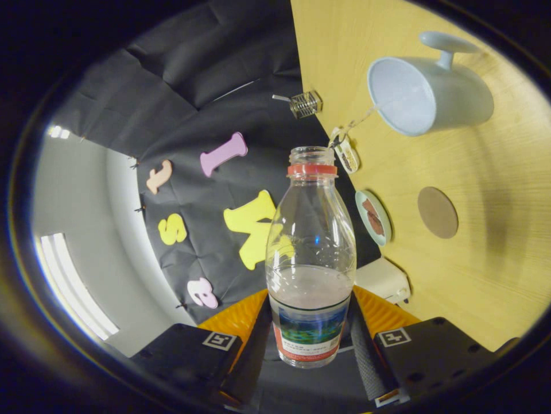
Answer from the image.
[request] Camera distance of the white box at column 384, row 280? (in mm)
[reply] Maybe 430 millimeters.
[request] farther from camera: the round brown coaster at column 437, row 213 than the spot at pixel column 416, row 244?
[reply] no
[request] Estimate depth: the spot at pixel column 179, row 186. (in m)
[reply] Close to 1.058 meters.
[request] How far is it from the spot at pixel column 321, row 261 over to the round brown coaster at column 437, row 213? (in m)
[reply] That's roughly 0.246 meters.
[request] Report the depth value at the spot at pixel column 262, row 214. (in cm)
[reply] 86.1 centimeters, roughly.
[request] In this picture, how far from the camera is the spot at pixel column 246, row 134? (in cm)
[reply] I'd estimate 89.9 centimeters.
